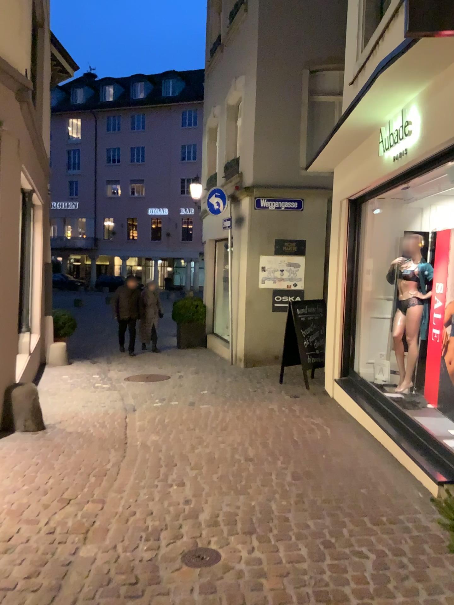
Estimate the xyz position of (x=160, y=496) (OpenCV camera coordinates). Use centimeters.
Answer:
(-43, 134, 336)

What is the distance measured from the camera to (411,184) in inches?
186

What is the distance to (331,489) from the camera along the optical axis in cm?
346

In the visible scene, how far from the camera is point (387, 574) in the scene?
2.41 m

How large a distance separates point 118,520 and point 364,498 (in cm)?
157

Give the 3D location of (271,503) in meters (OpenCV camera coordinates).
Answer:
(0.29, 1.33, 3.23)

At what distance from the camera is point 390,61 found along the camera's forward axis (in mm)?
3105

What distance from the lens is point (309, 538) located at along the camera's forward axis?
9.04ft

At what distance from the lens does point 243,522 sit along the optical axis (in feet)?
9.71

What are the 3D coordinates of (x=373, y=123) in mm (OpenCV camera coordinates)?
(1276, -1497, 4359)

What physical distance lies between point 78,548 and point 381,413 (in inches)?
130

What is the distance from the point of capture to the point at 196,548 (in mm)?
2666

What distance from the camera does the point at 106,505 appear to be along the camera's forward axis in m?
3.19

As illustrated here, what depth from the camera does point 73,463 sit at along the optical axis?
12.9 ft
